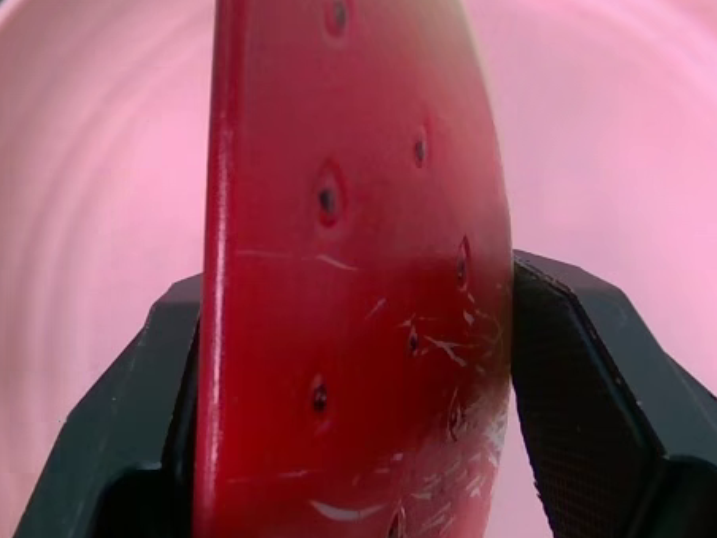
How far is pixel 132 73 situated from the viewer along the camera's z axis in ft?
0.416

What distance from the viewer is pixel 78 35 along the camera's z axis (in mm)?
125

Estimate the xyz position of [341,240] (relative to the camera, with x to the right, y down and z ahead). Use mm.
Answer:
(-2, -3, 63)

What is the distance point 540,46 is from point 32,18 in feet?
0.362

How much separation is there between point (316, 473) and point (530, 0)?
0.124m

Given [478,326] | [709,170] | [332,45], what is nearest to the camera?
[332,45]

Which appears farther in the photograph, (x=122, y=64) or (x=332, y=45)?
(x=122, y=64)

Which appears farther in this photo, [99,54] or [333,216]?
[99,54]

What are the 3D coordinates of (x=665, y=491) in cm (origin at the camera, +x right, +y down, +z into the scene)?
(3.0, 2.2, 6.4)

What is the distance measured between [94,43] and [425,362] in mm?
100

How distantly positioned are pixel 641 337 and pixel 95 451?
2.35 inches

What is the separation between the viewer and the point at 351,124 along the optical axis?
6.4cm

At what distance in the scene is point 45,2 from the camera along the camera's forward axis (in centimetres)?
12.1

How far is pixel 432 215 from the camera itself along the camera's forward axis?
7.4 cm

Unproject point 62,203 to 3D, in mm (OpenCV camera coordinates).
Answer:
(-62, -13, 125)

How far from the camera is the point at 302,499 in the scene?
0.061m

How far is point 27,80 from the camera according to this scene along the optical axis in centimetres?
12.3

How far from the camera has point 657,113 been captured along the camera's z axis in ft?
0.485

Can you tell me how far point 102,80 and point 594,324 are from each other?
0.107 metres

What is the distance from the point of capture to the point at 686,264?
0.144 metres

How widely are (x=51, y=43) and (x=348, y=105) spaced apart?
9.3 centimetres

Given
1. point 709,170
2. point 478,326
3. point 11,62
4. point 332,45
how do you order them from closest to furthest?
1. point 332,45
2. point 478,326
3. point 11,62
4. point 709,170

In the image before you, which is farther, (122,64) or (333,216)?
(122,64)
